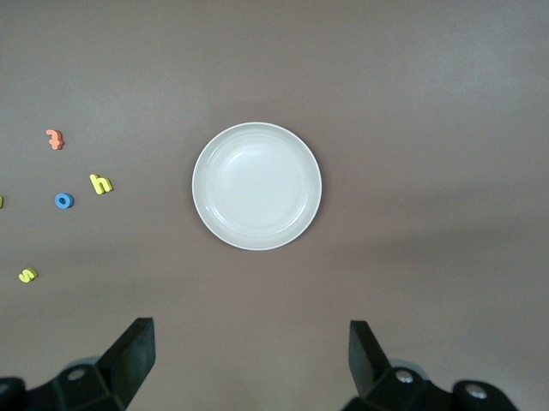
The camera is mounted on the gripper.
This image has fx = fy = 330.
point (400, 266) camera distance - 540mm
point (43, 31) ↔ point (199, 337) distance - 547mm
real distance point (400, 266) to point (52, 62) - 633mm
point (389, 76) depth - 493mm
point (52, 62) depth (from camera) - 504mm
sensor-to-point (199, 337) distance - 579mm
